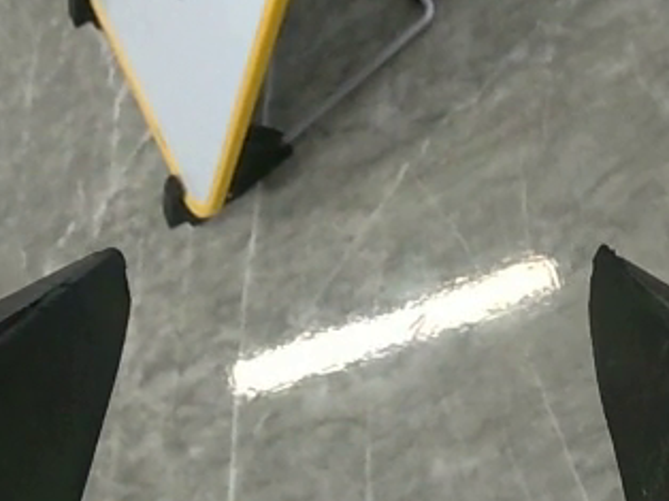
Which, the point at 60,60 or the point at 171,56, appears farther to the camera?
the point at 60,60

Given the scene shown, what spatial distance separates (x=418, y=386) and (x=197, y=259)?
14.2 centimetres

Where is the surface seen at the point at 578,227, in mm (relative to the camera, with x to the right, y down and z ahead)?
(103, -10, 349)

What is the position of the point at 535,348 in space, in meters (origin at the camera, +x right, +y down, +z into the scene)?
(0.085, 0.041, 0.355)

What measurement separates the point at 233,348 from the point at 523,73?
198mm

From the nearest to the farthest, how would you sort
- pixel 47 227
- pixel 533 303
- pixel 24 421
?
1. pixel 24 421
2. pixel 533 303
3. pixel 47 227

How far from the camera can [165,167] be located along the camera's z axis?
46.9cm

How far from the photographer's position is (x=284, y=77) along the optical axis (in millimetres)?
433

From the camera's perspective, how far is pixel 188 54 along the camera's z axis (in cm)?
37.1

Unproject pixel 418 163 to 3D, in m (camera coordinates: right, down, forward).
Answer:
(0.040, -0.041, 0.390)

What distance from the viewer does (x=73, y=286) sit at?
12.9cm

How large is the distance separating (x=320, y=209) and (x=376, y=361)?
79 millimetres

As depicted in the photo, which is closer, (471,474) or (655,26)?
(655,26)

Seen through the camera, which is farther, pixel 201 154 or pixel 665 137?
pixel 201 154

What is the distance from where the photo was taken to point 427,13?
1.279 feet

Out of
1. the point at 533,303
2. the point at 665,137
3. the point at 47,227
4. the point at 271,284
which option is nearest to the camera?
the point at 665,137

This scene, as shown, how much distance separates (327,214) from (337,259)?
23 mm

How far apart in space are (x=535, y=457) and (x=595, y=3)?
19.6cm

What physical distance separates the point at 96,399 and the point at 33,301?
0.091 feet

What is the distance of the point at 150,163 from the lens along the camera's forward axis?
0.47 metres

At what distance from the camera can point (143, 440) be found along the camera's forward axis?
1.504 feet

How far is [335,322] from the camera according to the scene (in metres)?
0.41

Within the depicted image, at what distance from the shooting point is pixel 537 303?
35.6 centimetres
